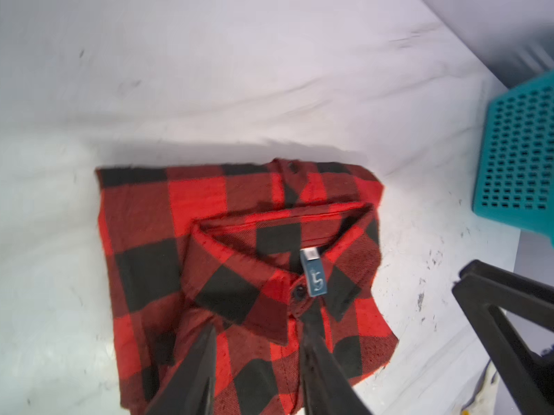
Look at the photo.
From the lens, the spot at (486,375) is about 20.5 inches away.
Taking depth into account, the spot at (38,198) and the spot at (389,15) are 15.3 inches apart.
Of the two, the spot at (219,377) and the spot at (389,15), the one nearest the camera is the spot at (219,377).
